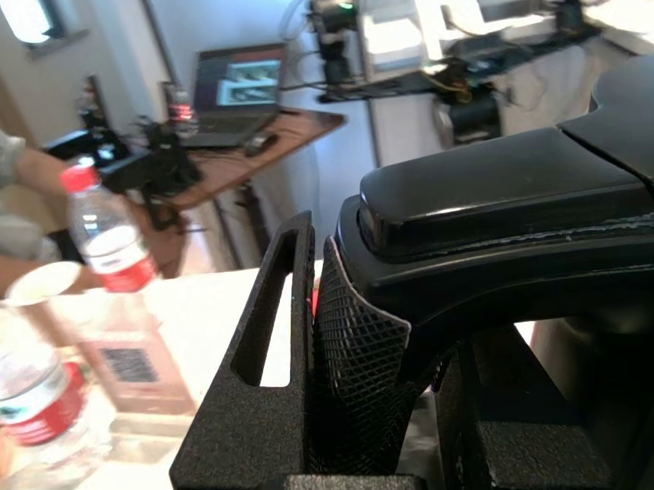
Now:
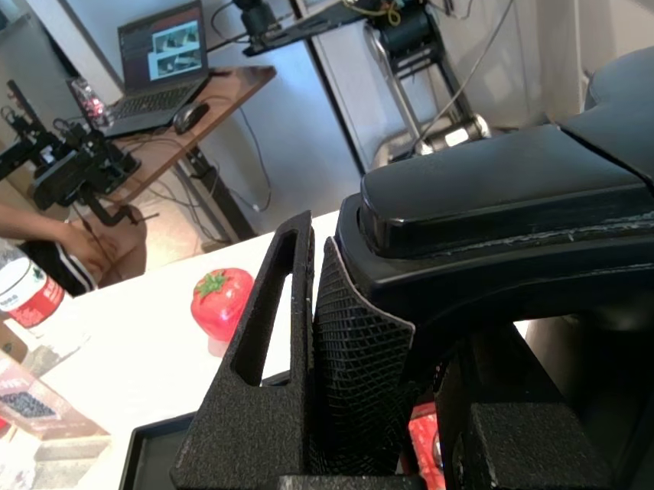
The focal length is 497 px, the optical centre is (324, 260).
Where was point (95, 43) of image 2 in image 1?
[171, 62]
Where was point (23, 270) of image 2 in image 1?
[132, 237]
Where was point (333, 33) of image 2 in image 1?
[397, 100]
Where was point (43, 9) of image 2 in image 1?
[127, 23]
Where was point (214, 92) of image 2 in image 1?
[285, 126]
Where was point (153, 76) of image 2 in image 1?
[221, 102]
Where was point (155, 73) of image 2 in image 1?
[225, 100]
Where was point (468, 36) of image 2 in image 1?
[521, 128]
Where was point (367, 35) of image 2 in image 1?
[434, 107]
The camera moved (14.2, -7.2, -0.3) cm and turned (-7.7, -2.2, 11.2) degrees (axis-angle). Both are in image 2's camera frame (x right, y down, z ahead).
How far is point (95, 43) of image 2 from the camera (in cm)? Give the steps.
Same point in image 1: (171, 62)
Lens distortion: small
Corrected for the turn = (171, 62) rotated by (7.7, 2.2, -11.2) degrees = (139, 18)
Shift in x = 139 - 95 = 44 px
Pixels from centre = 139 - 324 = -185 px
Depth = (focal length * move right - pixels from centre * move ahead) / shift = (497 * 14.2 - (-185) * (-0.3)) / 44 = (7057.4 - 55.5) / 44 = 7001.9 / 44 = 159.1 cm
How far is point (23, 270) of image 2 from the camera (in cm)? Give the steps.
Same point in image 1: (132, 237)
Lens distortion: small
Corrected for the turn = (132, 237) rotated by (7.7, 2.2, -11.2) degrees = (144, 207)
Shift in x = 144 - 23 = 121 px
Pixels from centre = 144 - 324 = -180 px
Depth = (focal length * move right - pixels from centre * move ahead) / shift = (497 * 14.2 - (-180) * (-0.3)) / 121 = (7057.4 - 54) / 121 = 7003.4 / 121 = 57.9 cm
